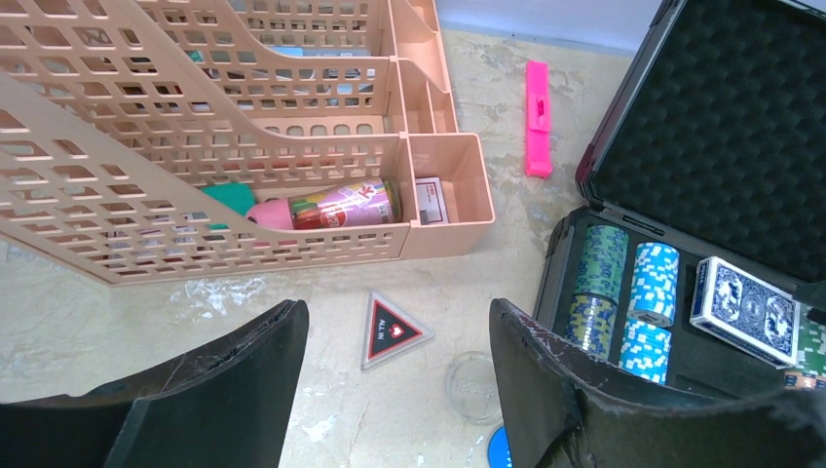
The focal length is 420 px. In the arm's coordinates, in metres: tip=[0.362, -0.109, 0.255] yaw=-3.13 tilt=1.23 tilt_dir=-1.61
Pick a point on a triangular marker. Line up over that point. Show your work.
Triangular marker: at (396, 333)
Where the gripper would land: (365, 370)
Offset right in the picture ~ 0.026 m
Offset up in the picture ~ 0.031 m
Picture right, in the arm's axes = (cos(yaw), sin(yaw)) = (cos(-3.13), sin(-3.13)) = (-1.000, -0.012)
Picture up, in the arm's axes = (-sin(yaw), cos(yaw)) = (0.012, -1.000)
Move = offset right * picture right + offset up * picture up = 0.026 * (-1.000, -0.012) + 0.031 * (0.012, -1.000) = (-0.026, -0.031) m
Target = tip + move = (0.362, -0.109) + (-0.026, -0.031) = (0.336, -0.140) m
Distance to move = sqrt((-0.026)**2 + (-0.031)**2) = 0.040 m
Already lined up (within 0.02 m)? 0.040 >= 0.02, so no
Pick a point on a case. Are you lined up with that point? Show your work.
Case: at (700, 173)
Where the gripper would land: (365, 370)
Offset right in the picture ~ 0.309 m
Offset up in the picture ~ 0.179 m
Picture right, in the arm's axes = (cos(yaw), sin(yaw)) = (cos(-3.13), sin(-3.13)) = (-1.000, -0.012)
Picture up, in the arm's axes = (-sin(yaw), cos(yaw)) = (0.012, -1.000)
Move = offset right * picture right + offset up * picture up = 0.309 * (-1.000, -0.012) + 0.179 * (0.012, -1.000) = (-0.307, -0.183) m
Target = tip + move = (0.362, -0.109) + (-0.307, -0.183) = (0.055, -0.292) m
Distance to move = sqrt((-0.307)**2 + (-0.183)**2) = 0.357 m
Lined up (within 0.02 m)? 0.357 >= 0.02, so no
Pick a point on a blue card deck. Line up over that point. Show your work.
Blue card deck: at (747, 312)
Where the gripper would land: (365, 370)
Offset right in the picture ~ 0.332 m
Offset up in the picture ~ 0.047 m
Picture right, in the arm's axes = (cos(yaw), sin(yaw)) = (cos(-3.13), sin(-3.13)) = (-1.000, -0.012)
Picture up, in the arm's axes = (-sin(yaw), cos(yaw)) = (0.012, -1.000)
Move = offset right * picture right + offset up * picture up = 0.332 * (-1.000, -0.012) + 0.047 * (0.012, -1.000) = (-0.331, -0.051) m
Target = tip + move = (0.362, -0.109) + (-0.331, -0.051) = (0.031, -0.160) m
Distance to move = sqrt((-0.331)**2 + (-0.051)**2) = 0.335 m
Already lined up (within 0.02 m)? 0.335 >= 0.02, so no
